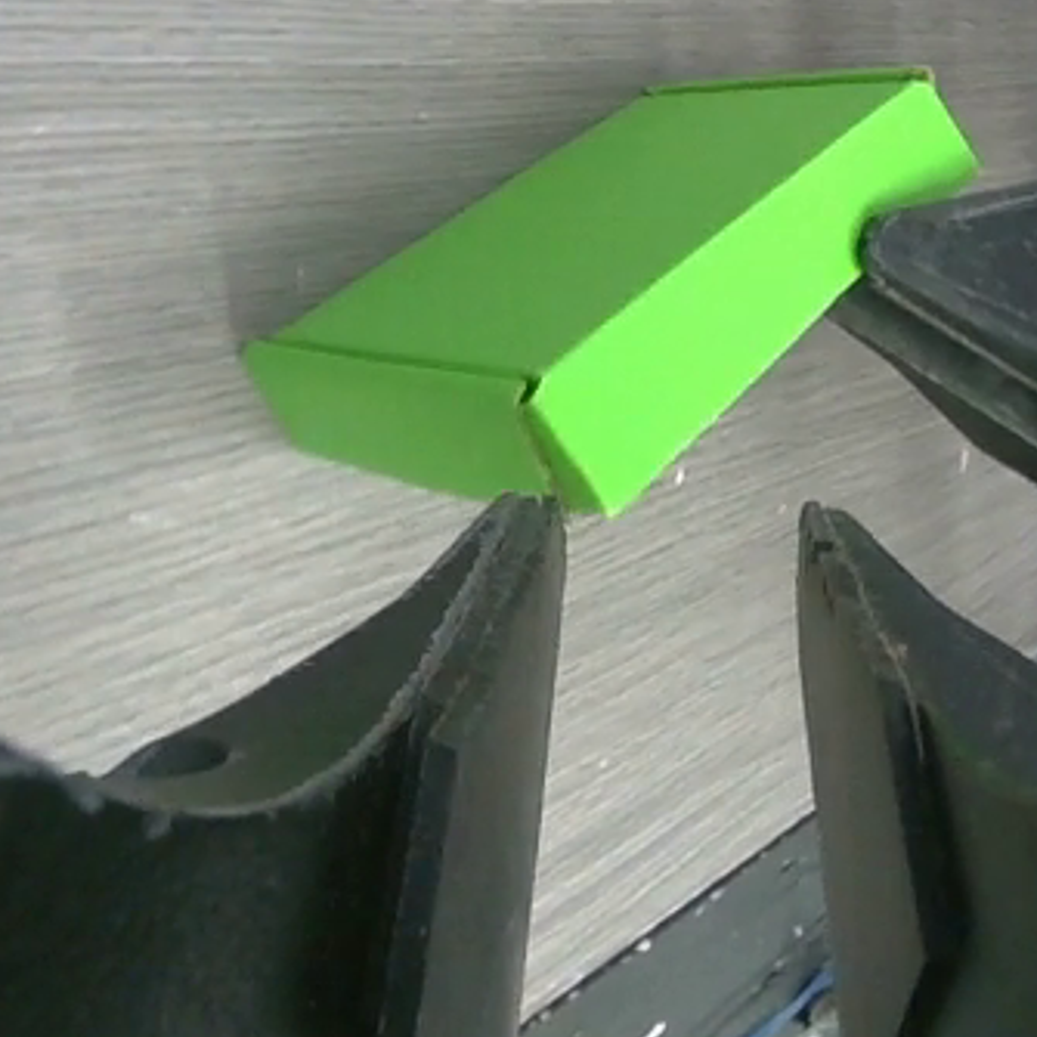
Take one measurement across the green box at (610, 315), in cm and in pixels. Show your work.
True span ≈ 13.6 cm
Opposite edges: (368, 470), (940, 105)
Apparent span = √((940 − 368)² + (470 − 105)²) = 679 px
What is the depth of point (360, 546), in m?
0.257
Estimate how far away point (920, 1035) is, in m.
0.076
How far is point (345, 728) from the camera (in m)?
0.078
